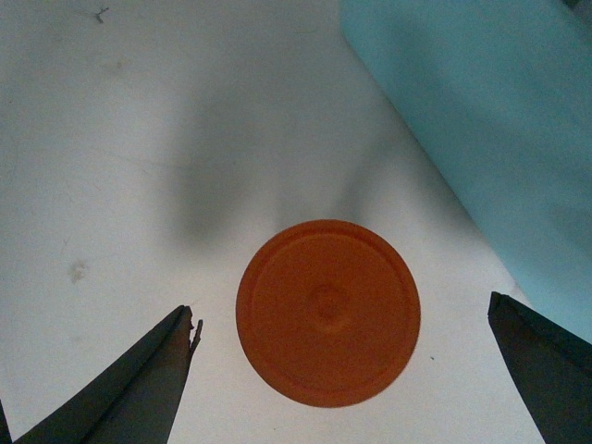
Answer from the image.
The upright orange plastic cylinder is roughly 0.047 m across.
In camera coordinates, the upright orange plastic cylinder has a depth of 0.093 m.
